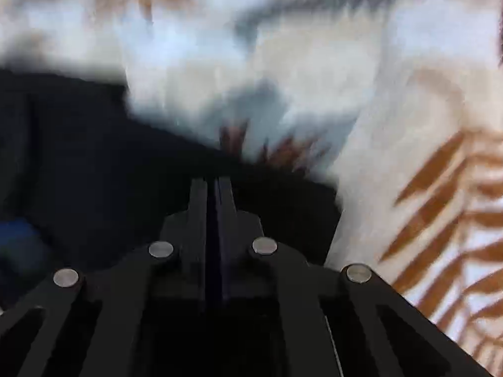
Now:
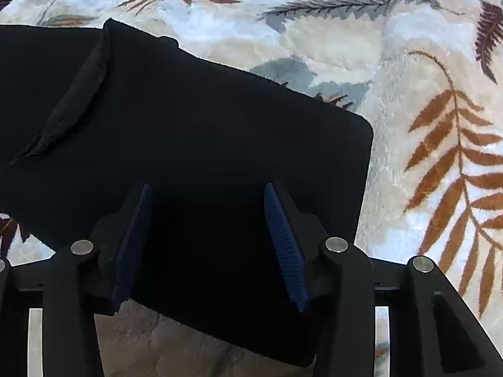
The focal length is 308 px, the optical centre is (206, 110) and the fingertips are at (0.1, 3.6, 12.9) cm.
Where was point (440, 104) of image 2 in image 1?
[443, 159]
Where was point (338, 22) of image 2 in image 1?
[327, 24]
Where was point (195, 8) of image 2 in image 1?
[156, 19]
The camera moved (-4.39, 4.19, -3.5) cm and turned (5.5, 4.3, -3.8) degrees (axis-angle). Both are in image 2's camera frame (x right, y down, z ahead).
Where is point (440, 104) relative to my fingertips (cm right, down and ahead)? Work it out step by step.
Match in image 1: (443, 159)
Lens distortion: too large to triangulate
Estimated depth ~ 14.6 cm
Right of the camera ~ 14.1 cm
Down from the camera ~ -0.4 cm
Offset = (right, down, depth) - fingertips = (14.1, -0.4, 14.6) - (0.1, 3.6, 12.9) = (14.0, -4.0, 1.7) cm
Would closing now pinch that exact spot? no
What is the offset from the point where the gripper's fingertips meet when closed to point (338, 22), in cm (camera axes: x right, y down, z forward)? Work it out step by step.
Match in image 1: (327, 24)
Lens distortion: too large to triangulate
Estimated depth ~ 25.5 cm
Right of the camera ~ 12.1 cm
Down from the camera ~ -8.1 cm
Offset = (right, down, depth) - fingertips = (12.1, -8.1, 25.5) - (0.1, 3.6, 12.9) = (12.0, -11.7, 12.6) cm
Would closing now pinch that exact spot? no
